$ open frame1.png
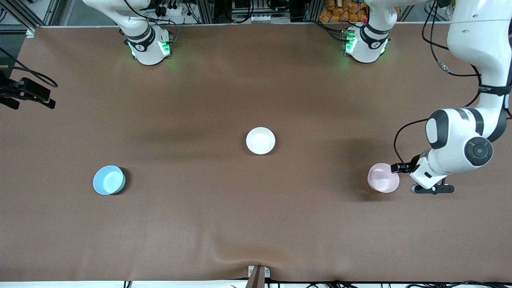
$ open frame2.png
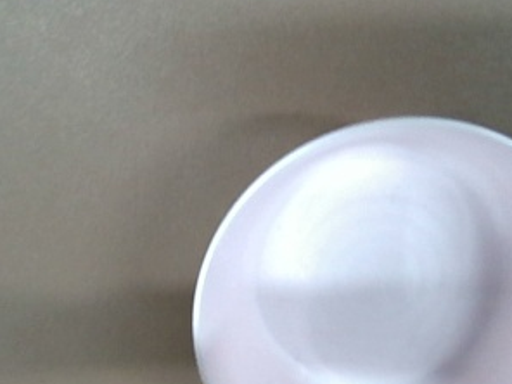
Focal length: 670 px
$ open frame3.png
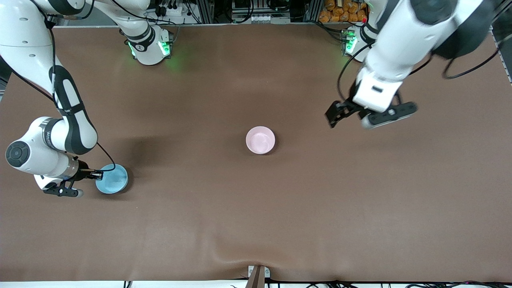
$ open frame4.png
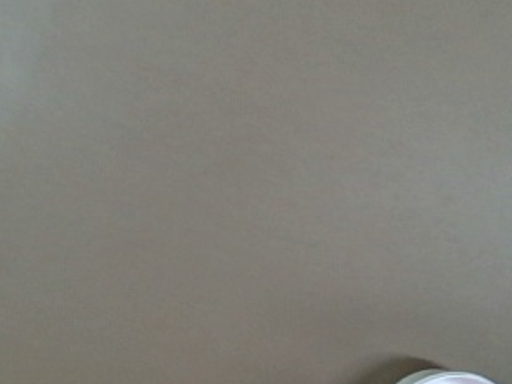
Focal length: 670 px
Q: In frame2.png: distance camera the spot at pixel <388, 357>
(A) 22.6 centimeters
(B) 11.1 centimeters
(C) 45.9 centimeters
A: (A)
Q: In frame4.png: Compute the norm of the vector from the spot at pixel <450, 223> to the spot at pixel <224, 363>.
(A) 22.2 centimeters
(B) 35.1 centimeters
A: (A)
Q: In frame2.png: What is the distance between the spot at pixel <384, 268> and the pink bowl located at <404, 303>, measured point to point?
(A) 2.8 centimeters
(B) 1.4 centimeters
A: (B)
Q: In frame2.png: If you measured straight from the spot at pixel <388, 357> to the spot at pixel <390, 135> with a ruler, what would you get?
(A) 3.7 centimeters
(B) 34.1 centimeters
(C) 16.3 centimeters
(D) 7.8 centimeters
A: (D)
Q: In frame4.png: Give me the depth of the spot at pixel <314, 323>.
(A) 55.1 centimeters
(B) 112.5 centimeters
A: (A)
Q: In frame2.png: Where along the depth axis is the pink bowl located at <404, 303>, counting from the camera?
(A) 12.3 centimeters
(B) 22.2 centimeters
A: (B)
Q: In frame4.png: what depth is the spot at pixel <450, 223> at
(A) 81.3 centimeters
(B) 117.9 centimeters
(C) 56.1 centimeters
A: (C)
